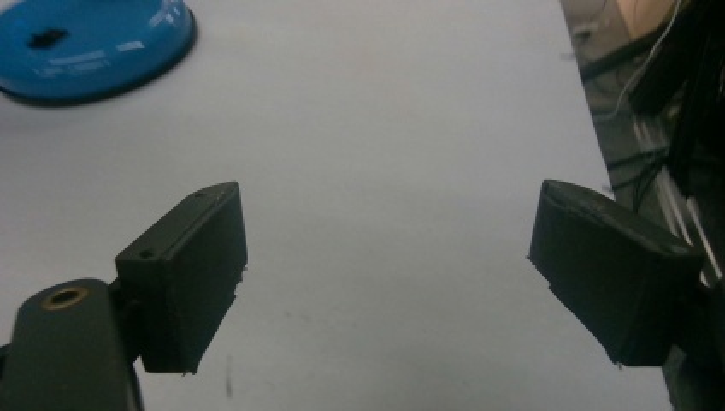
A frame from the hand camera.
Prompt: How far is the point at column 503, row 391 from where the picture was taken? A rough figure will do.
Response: Approx. 135 millimeters

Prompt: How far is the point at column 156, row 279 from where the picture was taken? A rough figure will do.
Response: Approx. 64 millimeters

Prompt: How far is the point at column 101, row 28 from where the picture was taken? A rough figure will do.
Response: Approx. 253 millimeters

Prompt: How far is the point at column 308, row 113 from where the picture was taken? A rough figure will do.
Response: Approx. 234 millimeters

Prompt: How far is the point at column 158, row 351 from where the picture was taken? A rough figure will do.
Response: Approx. 68 millimeters

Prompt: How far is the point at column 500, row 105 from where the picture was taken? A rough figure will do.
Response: Approx. 239 millimeters

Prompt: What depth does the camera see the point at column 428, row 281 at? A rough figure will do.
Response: Approx. 162 millimeters

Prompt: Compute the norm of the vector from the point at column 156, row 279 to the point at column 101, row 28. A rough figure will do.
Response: Approx. 272 millimeters

